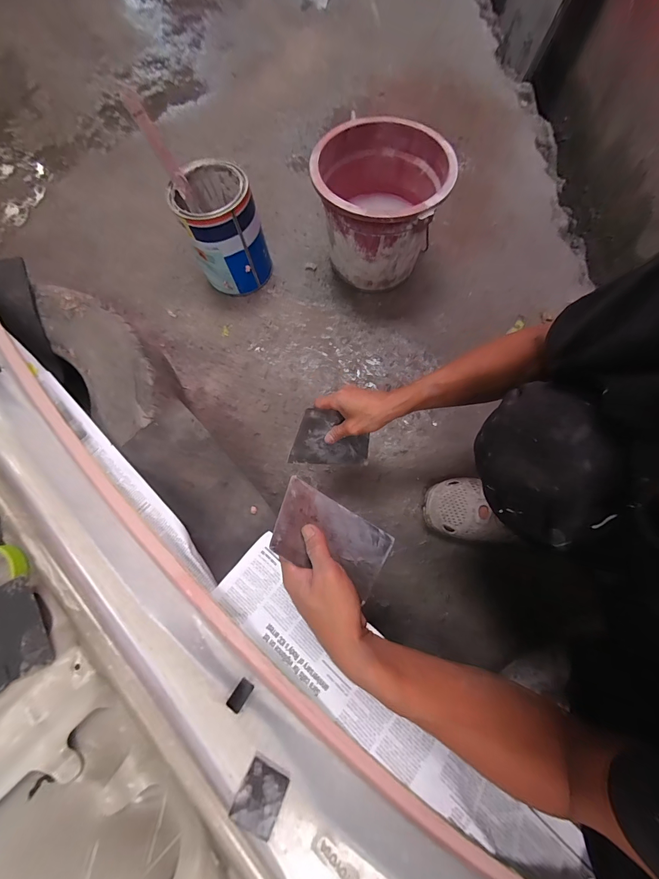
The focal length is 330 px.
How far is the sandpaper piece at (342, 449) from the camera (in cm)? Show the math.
Edge pixels: (294, 438), (369, 438)
Real size: about 12.4 cm
Apparent size = 369 - 294 = 75 px
Distance from the camera = focal length * real size / apparent size = 330 * 12.4 / 75 = 54.6 cm
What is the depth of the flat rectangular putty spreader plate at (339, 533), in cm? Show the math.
Edge pixels: (278, 512), (381, 569)
Real size: about 13.1 cm
Apparent size = sqrt((381 - 278)^2 + (569 - 512)^2) = 118 px
Distance from the camera = focal length * real size / apparent size = 330 * 13.1 / 118 = 36.6 cm
